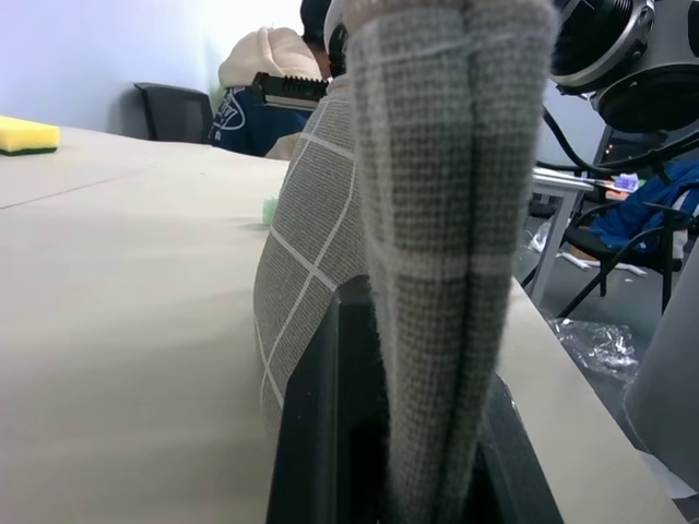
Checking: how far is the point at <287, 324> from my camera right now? 12.0 cm from the camera.
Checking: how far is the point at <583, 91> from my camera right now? 27.4 cm from the camera.
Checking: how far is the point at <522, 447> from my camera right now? 6.3 cm from the camera.
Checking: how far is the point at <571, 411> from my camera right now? 21.0 cm from the camera.
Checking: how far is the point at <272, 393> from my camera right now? 13.0 cm from the camera.
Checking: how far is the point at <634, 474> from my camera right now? 17.5 cm from the camera.
